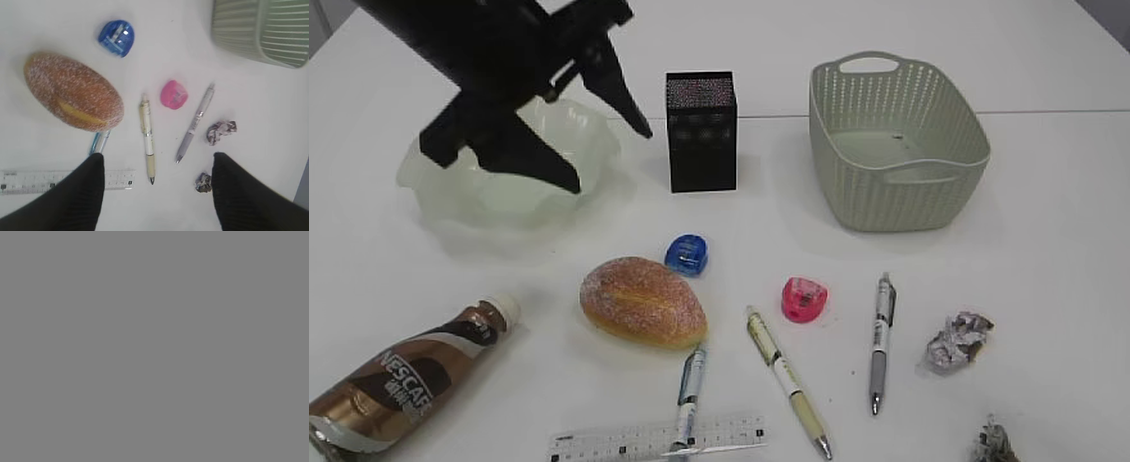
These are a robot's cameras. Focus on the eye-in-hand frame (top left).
Judging by eye, the bread at (74, 92) is 222 mm from the camera.
The camera is separated from point (236, 184) by 90 mm.
When point (222, 105) and point (110, 223) are compared by distance to the camera, the closer is point (110, 223).
Judging by eye, point (144, 58) is 322 mm from the camera.
Out of point (116, 63) and point (246, 151), closest to the camera is point (116, 63).
